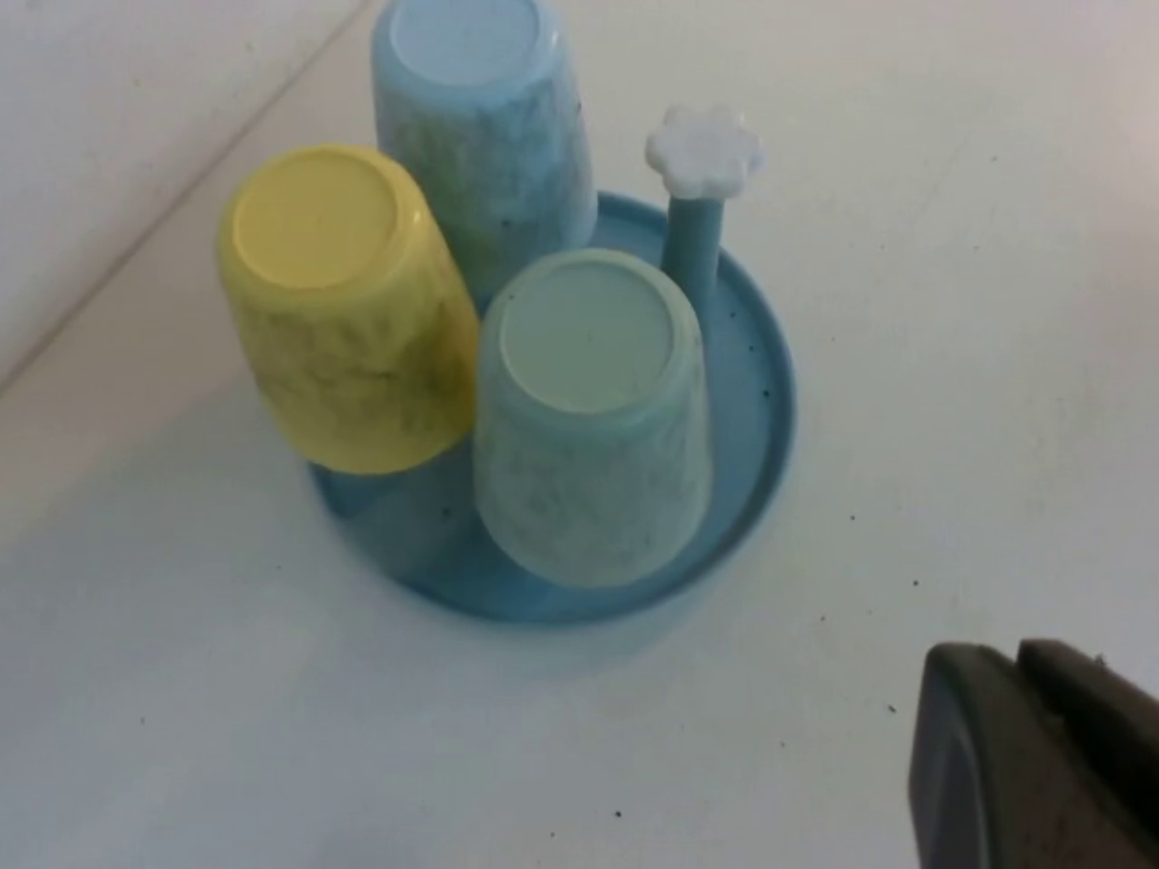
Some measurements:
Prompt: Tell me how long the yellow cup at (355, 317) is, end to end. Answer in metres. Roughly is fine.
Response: 0.10 metres.

